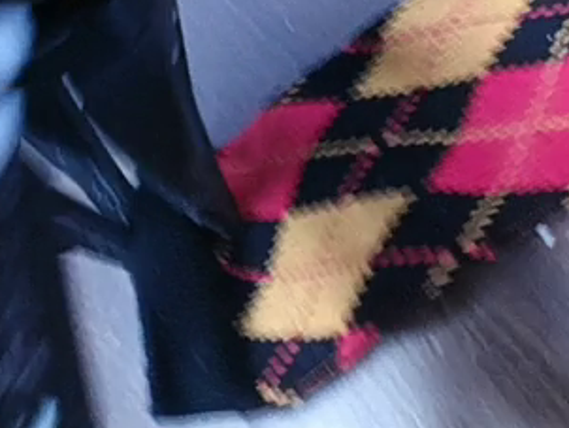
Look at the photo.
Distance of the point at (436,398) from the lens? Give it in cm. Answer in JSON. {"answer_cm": 14.6}
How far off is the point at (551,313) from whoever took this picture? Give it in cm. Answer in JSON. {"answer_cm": 13.7}
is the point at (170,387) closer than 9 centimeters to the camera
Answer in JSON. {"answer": false}
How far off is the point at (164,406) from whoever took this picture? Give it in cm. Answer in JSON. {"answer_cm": 16.1}
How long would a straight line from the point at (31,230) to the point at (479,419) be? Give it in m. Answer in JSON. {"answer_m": 0.109}
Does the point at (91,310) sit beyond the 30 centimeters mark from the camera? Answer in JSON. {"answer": false}
